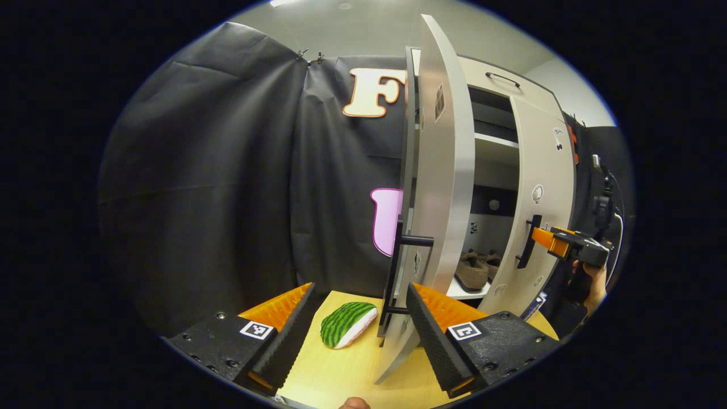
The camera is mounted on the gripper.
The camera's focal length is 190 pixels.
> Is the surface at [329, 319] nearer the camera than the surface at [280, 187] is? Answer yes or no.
Yes.
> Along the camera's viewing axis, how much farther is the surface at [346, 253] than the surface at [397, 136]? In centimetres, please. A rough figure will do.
Looks like 10 cm.
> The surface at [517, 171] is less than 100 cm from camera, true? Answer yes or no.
Yes.
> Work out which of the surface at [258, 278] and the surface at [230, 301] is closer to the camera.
The surface at [230, 301] is closer.
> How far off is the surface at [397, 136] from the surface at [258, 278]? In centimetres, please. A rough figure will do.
That's roughly 67 cm.
